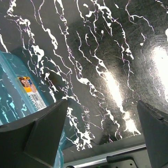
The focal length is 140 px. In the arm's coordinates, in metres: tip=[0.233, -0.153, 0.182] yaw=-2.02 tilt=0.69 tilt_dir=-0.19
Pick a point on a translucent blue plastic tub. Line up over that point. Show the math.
Translucent blue plastic tub: pixel (12, 80)
Spot straight below the gripper: (119, 79)
Error right in the image ~ -0.214 m
Error up in the image ~ 0.000 m
Image right, in the arm's axes = (cos(yaw), sin(yaw)) = (cos(-2.02), sin(-2.02)) = (-0.434, -0.901)
Image up, in the arm's axes = (-sin(yaw), cos(yaw)) = (0.901, -0.434)
Move = error right * image right + error up * image up = -0.214 * (-0.434, -0.901) + 0.000 * (0.901, -0.434) = (0.093, 0.193) m
Target = tip + move = (0.233, -0.153) + (0.093, 0.193) = (0.326, 0.040) m
Distance to move = sqrt(0.093**2 + 0.193**2) = 0.214 m
Lined up before the move (within 0.02 m)? 0.214 >= 0.02, so no
